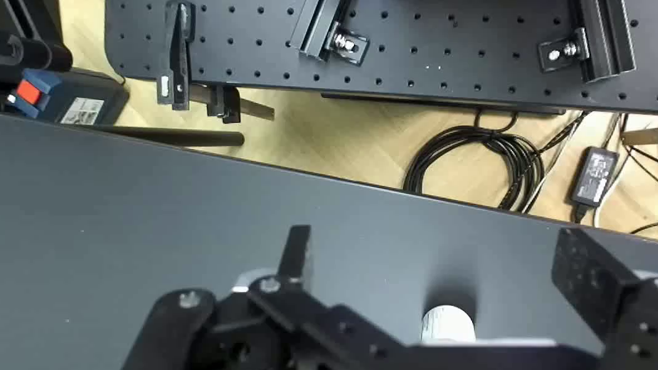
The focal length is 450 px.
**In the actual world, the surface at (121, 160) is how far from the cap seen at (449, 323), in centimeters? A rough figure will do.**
38 centimeters

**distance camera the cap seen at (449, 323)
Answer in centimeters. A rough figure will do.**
39 centimeters

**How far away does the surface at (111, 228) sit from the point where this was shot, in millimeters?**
514 millimeters

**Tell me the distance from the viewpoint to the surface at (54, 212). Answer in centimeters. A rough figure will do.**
53 centimeters

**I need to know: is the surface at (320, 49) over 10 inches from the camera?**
Yes

